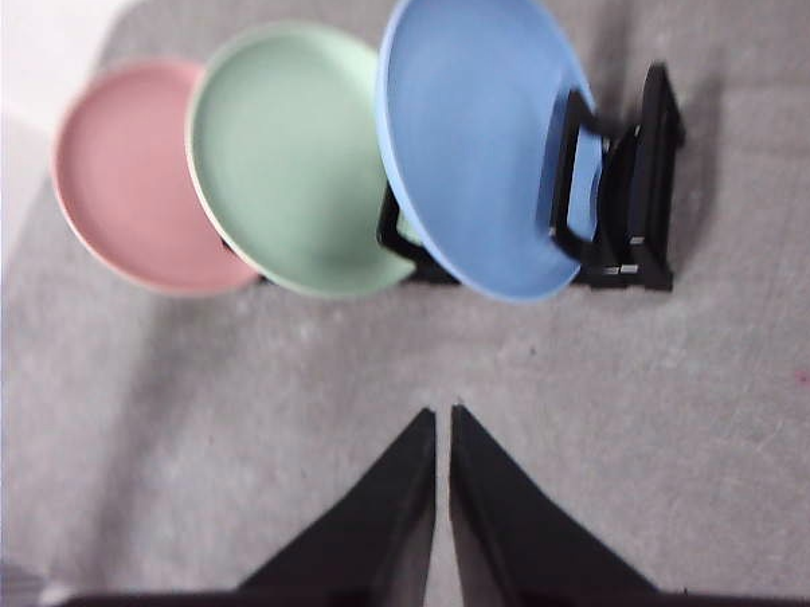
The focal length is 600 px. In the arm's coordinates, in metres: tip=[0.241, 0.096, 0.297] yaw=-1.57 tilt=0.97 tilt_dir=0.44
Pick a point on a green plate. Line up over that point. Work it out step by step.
Green plate: pixel (285, 163)
Going straight down, the gripper lands at: (703, 535)
Gap right in the image ≈ -0.208 m
Gap up in the image ≈ 0.239 m
Image right, in the arm's axes = (cos(yaw), sin(yaw)) = (cos(-1.57), sin(-1.57)) = (0.001, -1.000)
Image up, in the arm's axes = (-sin(yaw), cos(yaw)) = (1.000, 0.001)
Move = gap right × image right + gap up × image up = -0.208 × (0.001, -1.000) + 0.239 × (1.000, 0.001) = (0.239, 0.208) m
Goal = tip + move = (0.241, 0.096) + (0.239, 0.208) = (0.480, 0.304) m
Length of the move = √(0.239² + 0.208²) = 0.317 m
Lined up already (within 0.02 m)? 0.317 ≥ 0.02, so no
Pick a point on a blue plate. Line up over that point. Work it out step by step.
Blue plate: pixel (478, 66)
Going straight down, the gripper lands at: (703, 535)
Gap right in the image ≈ -0.058 m
Gap up in the image ≈ 0.258 m
Image right, in the arm's axes = (cos(yaw), sin(yaw)) = (cos(-1.57), sin(-1.57)) = (0.001, -1.000)
Image up, in the arm's axes = (-sin(yaw), cos(yaw)) = (1.000, 0.001)
Move = gap right × image right + gap up × image up = -0.058 × (0.001, -1.000) + 0.258 × (1.000, 0.001) = (0.258, 0.058) m
Goal = tip + move = (0.241, 0.096) + (0.258, 0.058) = (0.499, 0.154) m
Length of the move = √(0.258² + 0.058²) = 0.264 m
Lined up already (within 0.02 m)? 0.264 ≥ 0.02, so no
